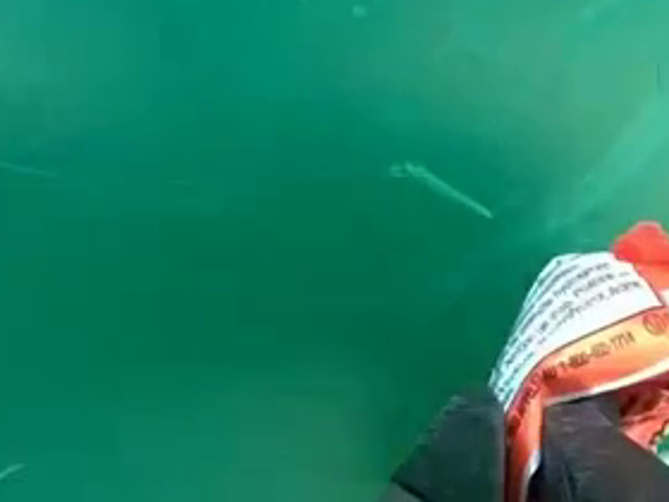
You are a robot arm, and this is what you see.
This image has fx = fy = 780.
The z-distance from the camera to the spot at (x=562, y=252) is 121 millimetres.
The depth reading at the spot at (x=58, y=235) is 113 millimetres.
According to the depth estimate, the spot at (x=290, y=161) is 113 millimetres from the camera.
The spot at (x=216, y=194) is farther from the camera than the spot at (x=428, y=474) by 38 millimetres.
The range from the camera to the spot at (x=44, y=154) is 109 millimetres.
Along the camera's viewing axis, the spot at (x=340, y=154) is 113 millimetres out.
